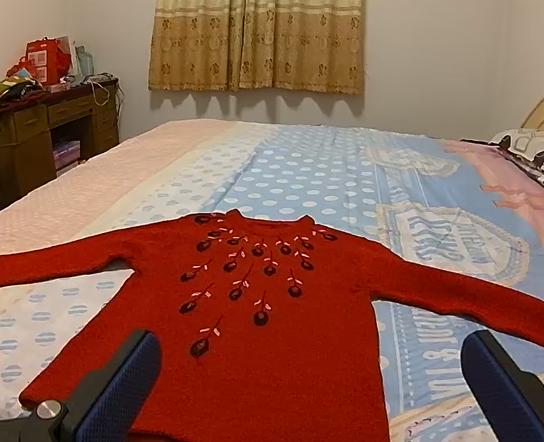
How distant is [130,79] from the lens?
2468 millimetres

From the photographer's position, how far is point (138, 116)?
101.24 inches

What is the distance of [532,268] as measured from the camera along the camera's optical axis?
535mm

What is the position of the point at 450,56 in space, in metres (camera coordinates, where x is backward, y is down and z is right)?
(-1.921, -1.043, 1.082)

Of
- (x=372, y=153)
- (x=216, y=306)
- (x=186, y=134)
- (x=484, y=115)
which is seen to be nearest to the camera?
(x=216, y=306)

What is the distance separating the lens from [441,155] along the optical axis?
1.174 m

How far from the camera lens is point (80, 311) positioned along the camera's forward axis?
44.1 centimetres

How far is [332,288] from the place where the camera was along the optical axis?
1.628ft

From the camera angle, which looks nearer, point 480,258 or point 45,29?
point 480,258

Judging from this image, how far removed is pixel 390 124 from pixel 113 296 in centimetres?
210.8

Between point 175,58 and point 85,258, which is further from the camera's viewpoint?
point 175,58

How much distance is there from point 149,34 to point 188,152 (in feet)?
5.669

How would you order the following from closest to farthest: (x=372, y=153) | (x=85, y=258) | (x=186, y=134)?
1. (x=85, y=258)
2. (x=372, y=153)
3. (x=186, y=134)

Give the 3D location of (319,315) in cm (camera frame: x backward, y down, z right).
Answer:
(-43.6, 11.6, 5.7)

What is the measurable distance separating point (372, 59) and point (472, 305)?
2011 millimetres

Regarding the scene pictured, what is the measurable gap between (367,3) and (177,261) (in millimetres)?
2096

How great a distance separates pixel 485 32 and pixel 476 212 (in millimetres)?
1784

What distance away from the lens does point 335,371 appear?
34.1 cm

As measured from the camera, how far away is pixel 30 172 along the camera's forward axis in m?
1.729

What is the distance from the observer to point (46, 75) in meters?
2.049

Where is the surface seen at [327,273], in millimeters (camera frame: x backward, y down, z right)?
(-530, 77, 80)

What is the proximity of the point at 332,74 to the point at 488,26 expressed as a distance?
42.24 inches

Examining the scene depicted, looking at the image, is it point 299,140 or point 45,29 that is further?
point 45,29
